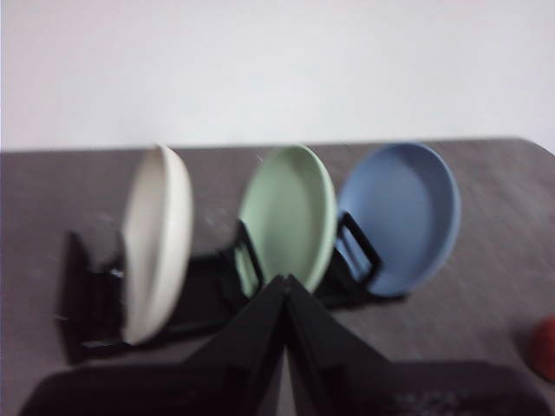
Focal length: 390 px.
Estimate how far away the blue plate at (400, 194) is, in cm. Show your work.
True size ~ 18.0 cm
Edge pixels: (379, 149), (427, 277)
Apparent size = sqrt((427 - 379)**2 + (277 - 149)**2) = 137 px
Distance = focal length * true size / apparent size = 390 * 18.0 / 137 = 51.2 cm
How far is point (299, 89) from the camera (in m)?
0.758
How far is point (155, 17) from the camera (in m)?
0.601
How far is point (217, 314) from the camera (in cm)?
46.6
